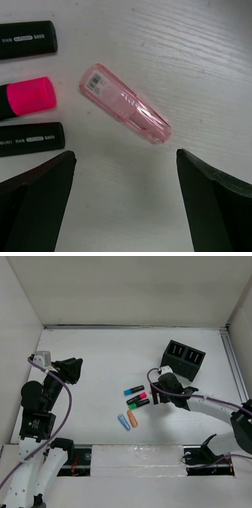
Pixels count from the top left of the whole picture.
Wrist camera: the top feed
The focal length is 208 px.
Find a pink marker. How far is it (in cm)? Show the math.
Pixel: (124, 110)
Edges: (85, 73), (165, 141)
Span in pixels = √((165 - 85)² + (141 - 73)²) = 105 px
Real span ≈ 8.8 cm
Distance = focal length · real span / span in pixels = 208 · 8.8 / 105 = 17.4 cm
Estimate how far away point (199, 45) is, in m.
0.167
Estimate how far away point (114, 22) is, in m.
0.165
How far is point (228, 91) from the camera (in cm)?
17.3
